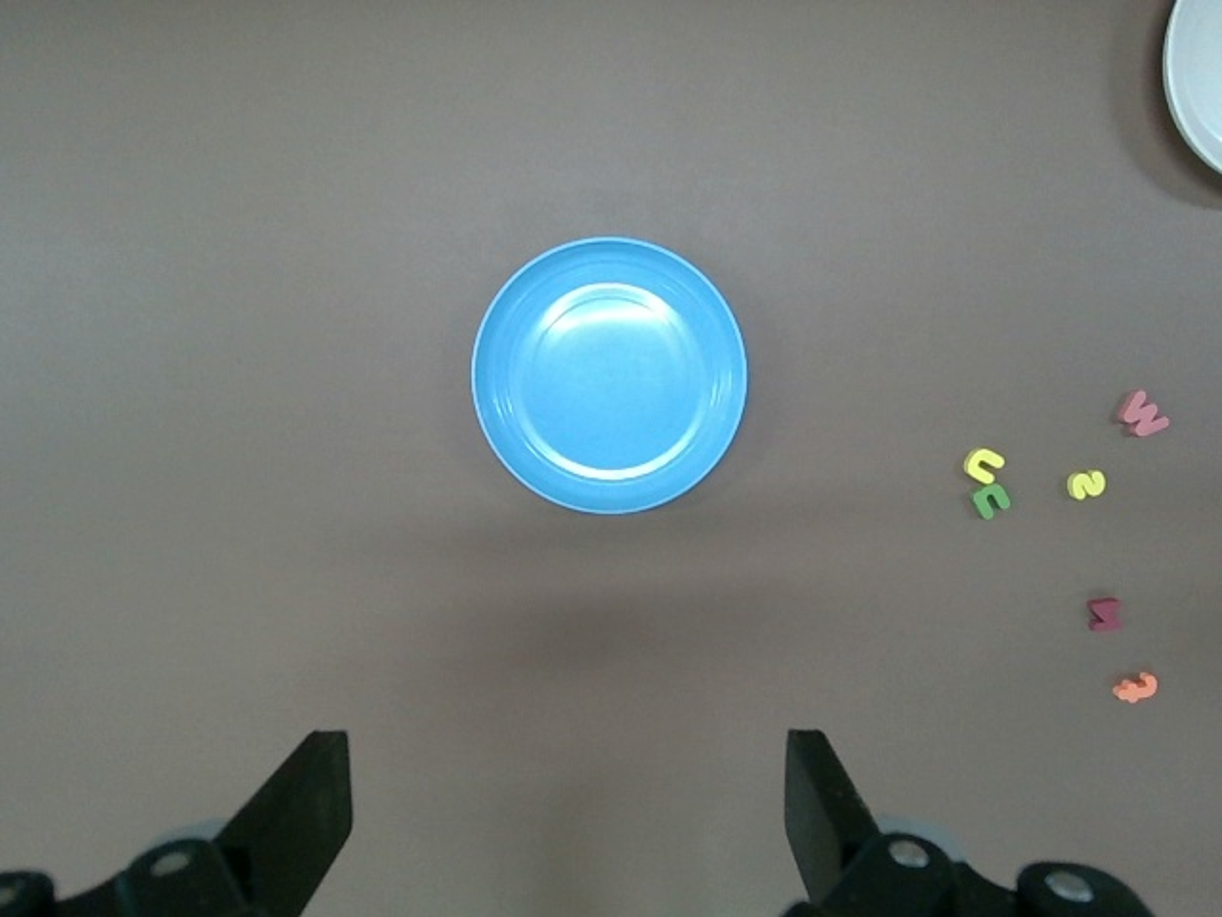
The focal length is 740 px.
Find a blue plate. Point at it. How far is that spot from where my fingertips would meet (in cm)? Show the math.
Where the fingertips would meet: pixel (570, 746), depth ≈ 16.4 cm
Blue plate: pixel (608, 363), depth ≈ 54.6 cm
Forward = object depth − fingertip depth = 54.6 − 16.4 = 38.2 cm
Right of the fingertips ≈ 0.4 cm
Down from the fingertips ≈ -13.8 cm
Distance = √(forward² + right² + down²) = √(38.2² + 0.4² + (-13.8)²) = 40.6 cm
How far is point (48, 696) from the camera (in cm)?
59.8
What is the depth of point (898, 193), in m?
0.532
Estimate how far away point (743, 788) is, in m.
0.603
